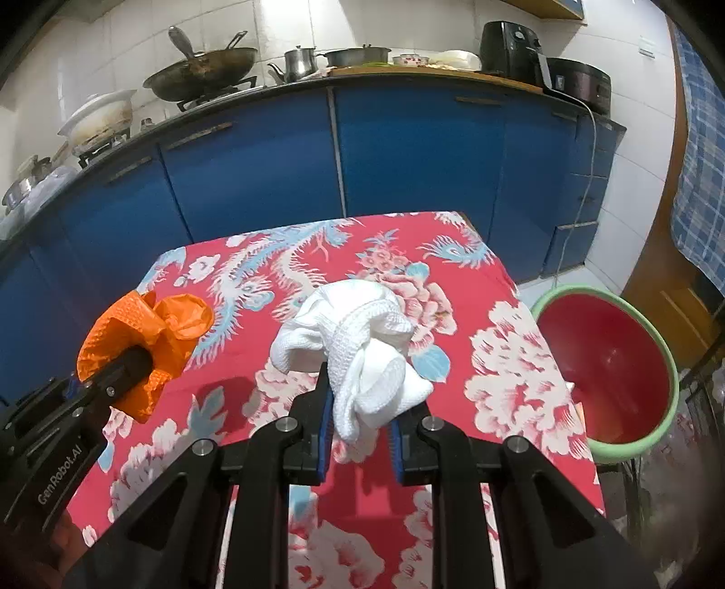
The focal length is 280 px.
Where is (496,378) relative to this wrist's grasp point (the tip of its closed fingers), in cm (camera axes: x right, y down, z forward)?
(11.3, 2.9, 7.6)

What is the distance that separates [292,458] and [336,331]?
0.150 feet

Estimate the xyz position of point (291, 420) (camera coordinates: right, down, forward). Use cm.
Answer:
(-2.1, 3.7, 7.8)

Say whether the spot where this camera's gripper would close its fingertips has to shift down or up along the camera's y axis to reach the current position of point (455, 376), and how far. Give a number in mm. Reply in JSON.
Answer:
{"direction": "down", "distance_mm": 26}

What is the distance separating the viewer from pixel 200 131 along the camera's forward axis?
0.418m

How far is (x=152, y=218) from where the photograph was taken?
49.4 centimetres

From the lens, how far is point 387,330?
99 mm

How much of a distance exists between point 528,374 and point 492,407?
1.90 inches

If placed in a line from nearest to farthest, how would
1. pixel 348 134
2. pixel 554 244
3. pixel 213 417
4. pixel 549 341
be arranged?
pixel 213 417 → pixel 549 341 → pixel 348 134 → pixel 554 244

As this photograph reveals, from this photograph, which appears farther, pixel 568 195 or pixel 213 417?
pixel 568 195

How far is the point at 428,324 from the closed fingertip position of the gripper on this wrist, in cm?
14.5

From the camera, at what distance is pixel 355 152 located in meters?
0.552

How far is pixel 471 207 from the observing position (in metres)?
0.724

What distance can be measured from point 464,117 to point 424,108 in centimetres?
11.4

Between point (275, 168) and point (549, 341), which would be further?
point (275, 168)

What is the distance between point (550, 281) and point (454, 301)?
3.577 ft

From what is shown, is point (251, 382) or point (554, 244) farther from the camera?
point (554, 244)

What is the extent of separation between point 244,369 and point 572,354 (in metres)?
0.482

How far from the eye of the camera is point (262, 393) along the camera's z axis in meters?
0.221

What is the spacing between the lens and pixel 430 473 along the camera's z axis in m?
0.062

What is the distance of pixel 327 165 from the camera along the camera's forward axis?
555 millimetres

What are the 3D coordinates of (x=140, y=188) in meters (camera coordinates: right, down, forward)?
(-0.487, -0.248, 0.440)

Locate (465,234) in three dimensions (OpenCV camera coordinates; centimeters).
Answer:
(15.0, -9.4, 36.8)

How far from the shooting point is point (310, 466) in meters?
0.063

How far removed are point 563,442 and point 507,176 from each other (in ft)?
2.500

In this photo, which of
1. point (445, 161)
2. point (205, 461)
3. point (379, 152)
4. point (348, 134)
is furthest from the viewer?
point (445, 161)

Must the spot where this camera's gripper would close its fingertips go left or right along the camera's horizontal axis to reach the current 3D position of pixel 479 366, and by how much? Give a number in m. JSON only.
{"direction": "right", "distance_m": 0.101}
